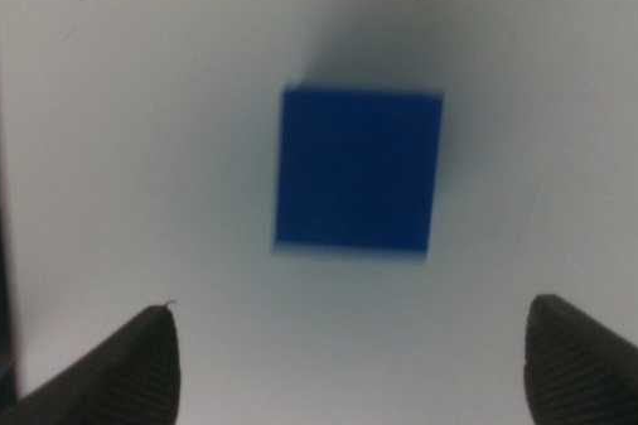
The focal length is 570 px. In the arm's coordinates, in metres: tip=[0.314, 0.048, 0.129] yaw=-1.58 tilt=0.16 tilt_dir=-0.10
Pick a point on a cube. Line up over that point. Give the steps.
Cube: pixel (358, 172)
Going straight down, the gripper lands at: (342, 260)
Gap right in the image ≈ 0.006 m
Gap up in the image ≈ 0.028 m
Image right, in the arm's axes = (cos(yaw), sin(yaw)) = (cos(-1.58), sin(-1.58)) = (-0.009, -1.000)
Image up, in the arm's axes = (-sin(yaw), cos(yaw)) = (1.000, -0.009)
Move = gap right × image right + gap up × image up = 0.006 × (-0.009, -1.000) + 0.028 × (1.000, -0.009) = (0.028, -0.006) m
New position = tip + move = (0.314, 0.048) + (0.028, -0.006) = (0.342, 0.042) m
Length of the move = √(0.028² + (-0.006)²) = 0.029 m
Lined up before the move (within 0.02 m)? 0.029 ≥ 0.02, so no
